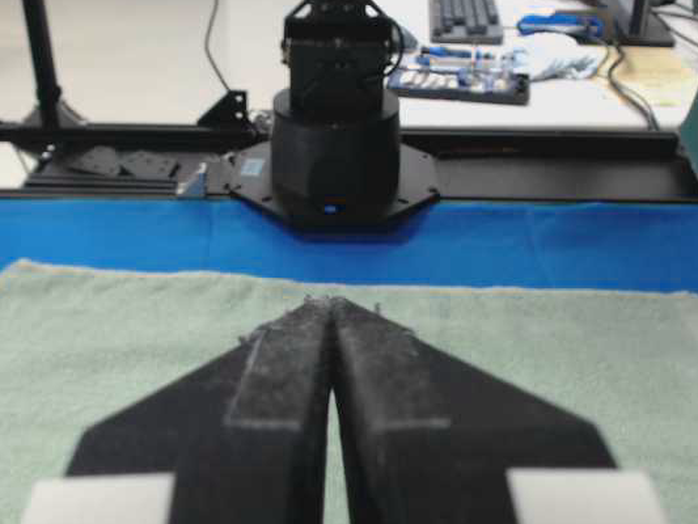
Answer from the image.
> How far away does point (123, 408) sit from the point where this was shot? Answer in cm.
Maybe 9.6 centimetres.
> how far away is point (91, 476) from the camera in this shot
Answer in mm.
Estimated at 79 millimetres.
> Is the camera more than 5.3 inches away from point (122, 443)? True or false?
False
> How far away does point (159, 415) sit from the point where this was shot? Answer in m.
It's 0.094 metres away.
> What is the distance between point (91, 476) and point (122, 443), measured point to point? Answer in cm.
roughly 0.7 centimetres
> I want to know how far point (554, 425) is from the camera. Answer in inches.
The depth is 3.6 inches.
